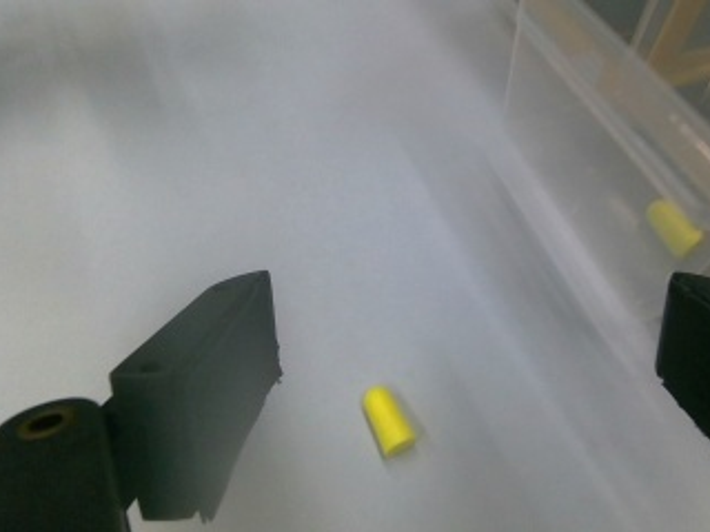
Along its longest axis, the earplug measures 1 in.
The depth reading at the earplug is 7 in.
